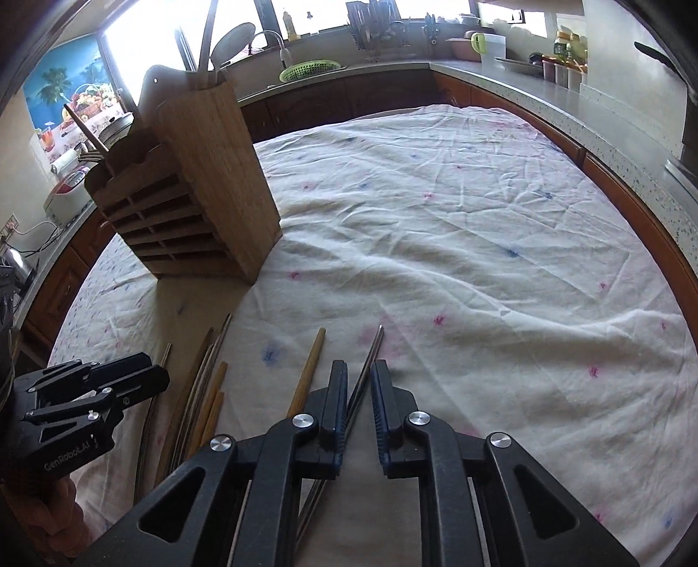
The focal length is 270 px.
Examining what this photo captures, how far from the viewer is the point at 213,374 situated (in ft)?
0.47

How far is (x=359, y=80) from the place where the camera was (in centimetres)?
82.3

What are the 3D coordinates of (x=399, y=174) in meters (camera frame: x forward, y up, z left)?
(0.233, 0.118, -0.043)

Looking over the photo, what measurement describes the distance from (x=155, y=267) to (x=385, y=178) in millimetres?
237

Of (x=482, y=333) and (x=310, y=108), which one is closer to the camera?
(x=482, y=333)

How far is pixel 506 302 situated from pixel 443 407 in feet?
0.23

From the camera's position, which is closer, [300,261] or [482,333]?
[482,333]

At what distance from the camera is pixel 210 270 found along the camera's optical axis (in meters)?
0.18

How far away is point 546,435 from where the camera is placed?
0.09 m

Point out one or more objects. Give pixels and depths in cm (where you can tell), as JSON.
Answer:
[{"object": "holder", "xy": [196, 196], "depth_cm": 12.5}, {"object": "bamboo chopstick", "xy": [312, 362], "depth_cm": 13.6}, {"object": "kitchen counter", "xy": [501, 74]}, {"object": "metal chopstick", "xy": [376, 345], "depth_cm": 13.6}, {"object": "green basket", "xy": [310, 70], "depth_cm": 85.0}]

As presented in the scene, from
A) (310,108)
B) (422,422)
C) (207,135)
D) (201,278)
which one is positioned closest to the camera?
(422,422)

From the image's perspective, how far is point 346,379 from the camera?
0.11 metres

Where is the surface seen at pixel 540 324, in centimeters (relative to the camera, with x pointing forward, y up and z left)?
(11.9, -1.4, -10.0)

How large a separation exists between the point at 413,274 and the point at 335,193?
0.399 ft

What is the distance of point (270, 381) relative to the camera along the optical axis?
0.14 m

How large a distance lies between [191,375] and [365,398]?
0.11 meters

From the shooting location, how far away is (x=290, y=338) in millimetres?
149

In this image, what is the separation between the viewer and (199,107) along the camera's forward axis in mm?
103
